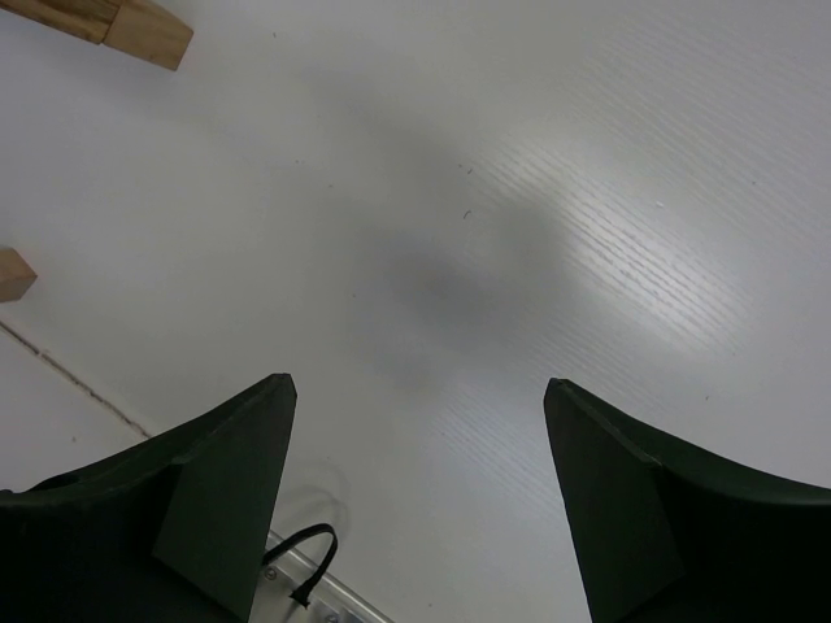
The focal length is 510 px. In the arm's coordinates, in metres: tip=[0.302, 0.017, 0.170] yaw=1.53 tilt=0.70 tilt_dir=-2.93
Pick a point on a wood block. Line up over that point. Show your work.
Wood block: at (18, 275)
Spot straight below the gripper: (477, 300)
Gap right in the picture ~ -0.345 m
Gap up in the picture ~ 0.012 m
Picture right, in the arm's axes = (cos(yaw), sin(yaw)) = (cos(1.53), sin(1.53)) = (0.041, 0.999)
Picture up, in the arm's axes = (-sin(yaw), cos(yaw)) = (-0.999, 0.041)
Move = gap right * picture right + gap up * picture up = -0.345 * (0.041, 0.999) + 0.012 * (-0.999, 0.041) = (-0.026, -0.344) m
Goal = tip + move = (0.302, 0.017) + (-0.026, -0.344) = (0.276, -0.327) m
Length of the move = sqrt((-0.026)**2 + (-0.344)**2) = 0.345 m
Lined up already (within 0.02 m)? 0.345 >= 0.02, so no
